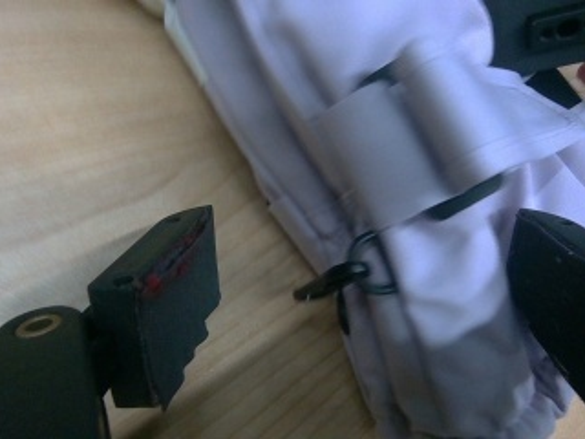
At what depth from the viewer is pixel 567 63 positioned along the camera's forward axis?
108mm

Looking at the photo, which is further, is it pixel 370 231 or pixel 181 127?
pixel 181 127

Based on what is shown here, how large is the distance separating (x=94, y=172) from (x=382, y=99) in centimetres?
8.1

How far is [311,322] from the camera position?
114 mm

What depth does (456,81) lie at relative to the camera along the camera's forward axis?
0.07 meters

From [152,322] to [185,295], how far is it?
0.01m

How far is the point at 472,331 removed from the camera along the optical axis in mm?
83

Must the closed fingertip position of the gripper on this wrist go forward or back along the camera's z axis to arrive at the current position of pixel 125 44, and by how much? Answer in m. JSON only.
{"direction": "forward", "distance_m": 0.022}

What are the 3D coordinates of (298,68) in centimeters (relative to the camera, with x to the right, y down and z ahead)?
(0.2, -3.6, 9.4)

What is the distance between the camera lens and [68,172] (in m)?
0.11

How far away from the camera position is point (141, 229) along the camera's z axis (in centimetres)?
11.1

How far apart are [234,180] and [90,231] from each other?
4.2cm

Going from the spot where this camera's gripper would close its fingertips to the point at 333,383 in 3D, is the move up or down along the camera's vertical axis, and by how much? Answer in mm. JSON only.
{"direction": "down", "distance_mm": 38}

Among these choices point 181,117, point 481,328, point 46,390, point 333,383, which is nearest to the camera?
point 46,390

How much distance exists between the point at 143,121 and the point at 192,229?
0.06 meters

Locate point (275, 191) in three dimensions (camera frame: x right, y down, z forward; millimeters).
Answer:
(-5, -8, 117)

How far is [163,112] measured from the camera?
0.420ft

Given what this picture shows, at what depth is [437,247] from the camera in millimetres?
85

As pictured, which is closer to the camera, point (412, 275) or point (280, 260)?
point (412, 275)

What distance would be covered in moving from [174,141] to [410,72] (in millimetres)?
76

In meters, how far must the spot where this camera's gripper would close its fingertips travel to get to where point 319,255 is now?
0.01

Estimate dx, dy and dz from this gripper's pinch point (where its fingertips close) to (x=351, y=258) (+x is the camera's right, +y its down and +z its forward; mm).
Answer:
(-6, 1, -23)

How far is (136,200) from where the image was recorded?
0.11 meters

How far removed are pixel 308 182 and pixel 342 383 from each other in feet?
0.19

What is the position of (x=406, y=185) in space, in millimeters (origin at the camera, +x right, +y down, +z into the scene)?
(23, -7, 79)

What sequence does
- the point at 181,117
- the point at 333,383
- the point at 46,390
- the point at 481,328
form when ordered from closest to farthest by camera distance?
the point at 46,390 → the point at 481,328 → the point at 333,383 → the point at 181,117

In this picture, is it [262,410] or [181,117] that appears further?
[181,117]
